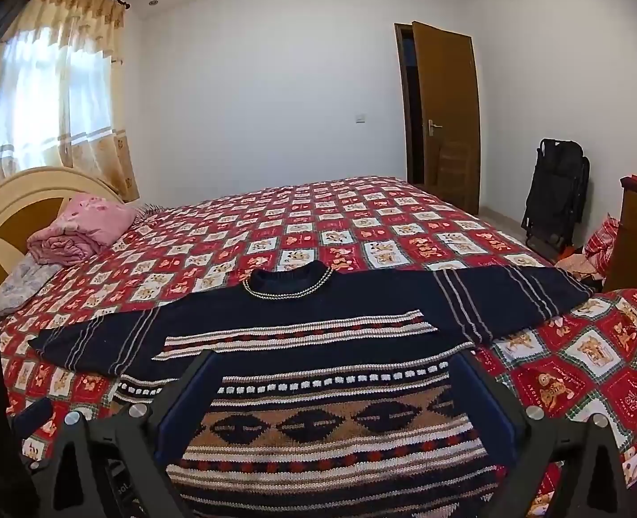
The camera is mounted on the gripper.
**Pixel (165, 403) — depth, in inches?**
about 2.9 in

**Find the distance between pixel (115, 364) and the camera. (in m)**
about 0.314 m

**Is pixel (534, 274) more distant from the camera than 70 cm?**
nope

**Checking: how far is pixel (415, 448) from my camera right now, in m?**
about 0.205 m

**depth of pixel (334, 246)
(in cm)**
about 65.0 cm

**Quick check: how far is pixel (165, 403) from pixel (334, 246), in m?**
about 0.589 m

